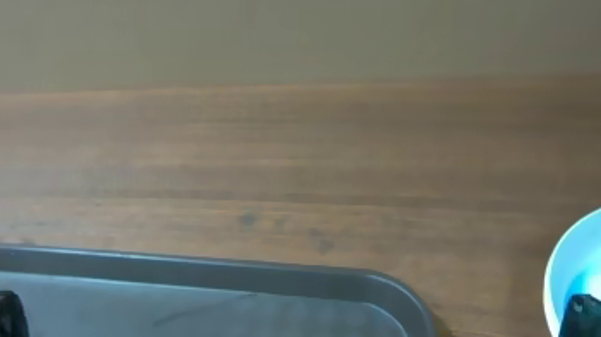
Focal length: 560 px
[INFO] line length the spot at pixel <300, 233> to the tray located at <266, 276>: 5.6cm
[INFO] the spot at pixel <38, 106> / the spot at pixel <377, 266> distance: 49.0cm
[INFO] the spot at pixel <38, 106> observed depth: 66.4cm
